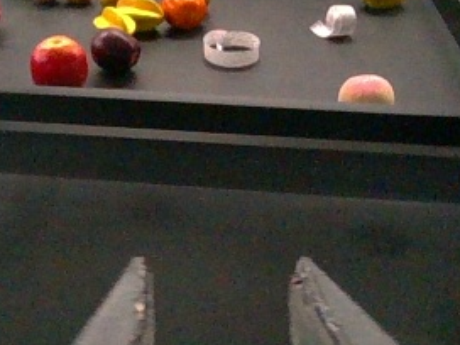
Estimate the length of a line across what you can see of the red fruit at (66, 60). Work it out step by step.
Real size ≈ 9.0 cm
Edge pixels: (31, 60), (87, 60)
Size in pixels = 87 - 31 = 56 px
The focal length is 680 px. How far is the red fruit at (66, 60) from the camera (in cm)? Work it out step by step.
Distance = focal length · real size / size in pixels = 680 · 9.0 / 56 = 109.3 cm
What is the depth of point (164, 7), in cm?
129.8
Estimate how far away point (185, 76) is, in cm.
112.9
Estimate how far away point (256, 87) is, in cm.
109.6
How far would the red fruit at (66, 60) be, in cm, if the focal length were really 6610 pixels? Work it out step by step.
Distance = focal length · real size / size in pixels = 6610 · 9.0 / 56 = 1062.3 cm
